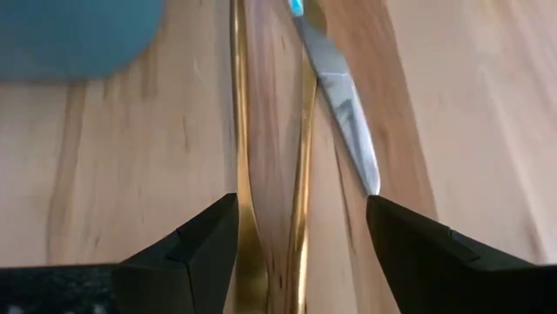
pixel column 69, row 53 or pixel column 370, row 230 nearer camera ... pixel column 370, row 230
sensor-to-pixel column 539, row 74 distance (cm) ... 15.1
pixel column 23, row 82 depth (cm) ... 15.6
pixel column 437, row 144 distance to camera (cm) ... 14.2
